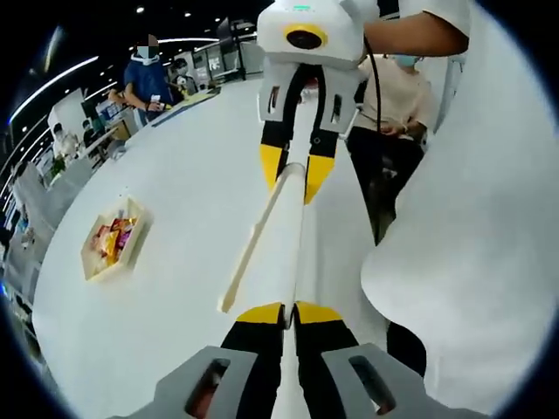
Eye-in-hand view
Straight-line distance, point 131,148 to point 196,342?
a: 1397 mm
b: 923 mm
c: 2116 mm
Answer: b
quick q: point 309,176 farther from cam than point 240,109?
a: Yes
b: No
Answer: b
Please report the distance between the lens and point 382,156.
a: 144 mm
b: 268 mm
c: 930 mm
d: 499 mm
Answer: c
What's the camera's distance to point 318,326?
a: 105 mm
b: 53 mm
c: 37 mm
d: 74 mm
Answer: d
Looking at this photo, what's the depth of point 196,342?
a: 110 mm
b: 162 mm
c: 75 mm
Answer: b
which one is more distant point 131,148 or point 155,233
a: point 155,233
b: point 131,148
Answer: b
